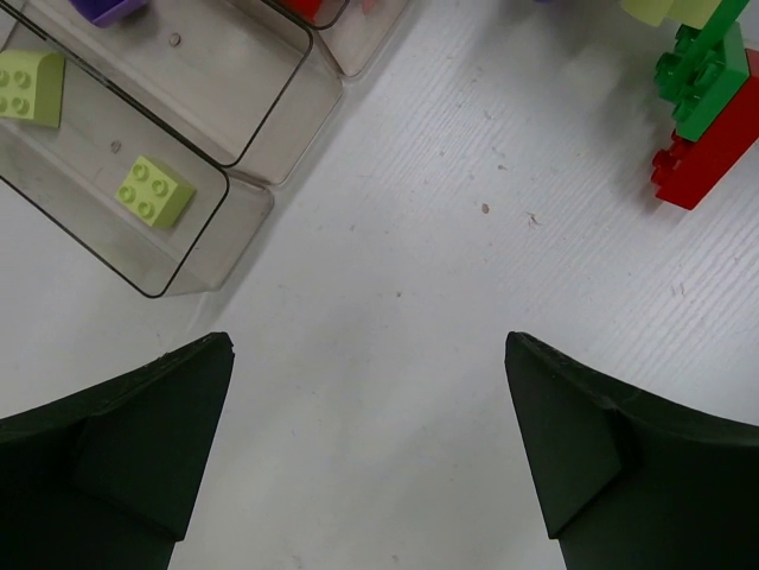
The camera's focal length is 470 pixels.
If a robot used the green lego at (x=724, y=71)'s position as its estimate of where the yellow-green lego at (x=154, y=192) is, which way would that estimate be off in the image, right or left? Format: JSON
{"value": "right"}
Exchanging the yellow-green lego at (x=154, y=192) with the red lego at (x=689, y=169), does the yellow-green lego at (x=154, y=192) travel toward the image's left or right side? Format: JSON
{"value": "right"}
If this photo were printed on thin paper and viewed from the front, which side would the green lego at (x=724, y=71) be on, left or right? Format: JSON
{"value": "right"}
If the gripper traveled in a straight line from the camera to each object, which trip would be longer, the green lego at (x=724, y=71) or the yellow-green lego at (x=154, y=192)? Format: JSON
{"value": "the yellow-green lego"}
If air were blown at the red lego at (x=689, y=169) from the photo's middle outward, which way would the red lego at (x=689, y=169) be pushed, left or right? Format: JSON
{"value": "right"}
